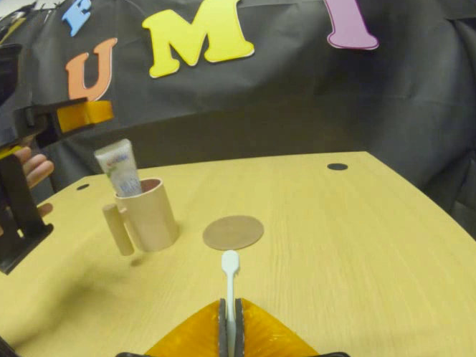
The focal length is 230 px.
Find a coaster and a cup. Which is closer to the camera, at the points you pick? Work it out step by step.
Coaster: at (234, 232), depth: about 32.1 cm
Cup: at (138, 214), depth: about 27.4 cm
Compare the depths: 27.4 < 32.1
Closer to the camera: cup
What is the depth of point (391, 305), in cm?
15.2
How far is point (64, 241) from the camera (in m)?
0.359
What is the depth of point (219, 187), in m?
0.506
